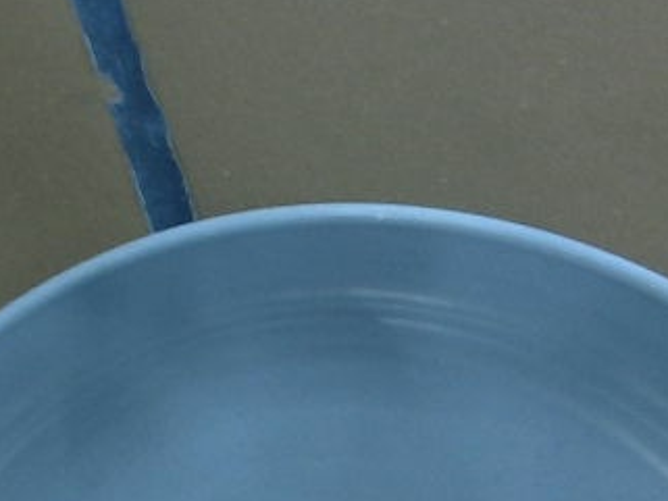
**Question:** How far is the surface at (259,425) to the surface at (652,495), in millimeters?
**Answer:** 65 millimeters

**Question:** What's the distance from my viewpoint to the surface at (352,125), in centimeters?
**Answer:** 18.3 centimeters

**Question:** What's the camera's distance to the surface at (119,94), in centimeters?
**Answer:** 18.7 centimeters

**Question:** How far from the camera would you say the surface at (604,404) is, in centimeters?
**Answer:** 16.2 centimeters

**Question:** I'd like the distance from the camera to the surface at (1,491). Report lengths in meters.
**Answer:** 0.165 meters

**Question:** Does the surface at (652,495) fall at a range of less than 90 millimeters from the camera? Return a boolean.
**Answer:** false

